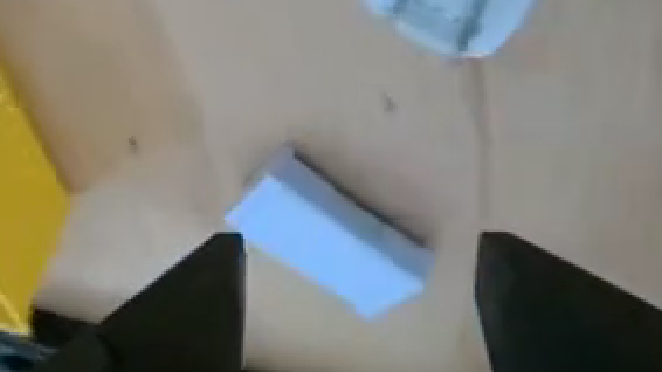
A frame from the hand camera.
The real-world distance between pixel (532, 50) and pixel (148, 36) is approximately 12.1 cm.
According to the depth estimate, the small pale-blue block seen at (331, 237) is 25.9 cm from the camera.
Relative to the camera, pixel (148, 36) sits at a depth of 24.1 cm.
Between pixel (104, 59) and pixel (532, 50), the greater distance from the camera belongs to pixel (104, 59).
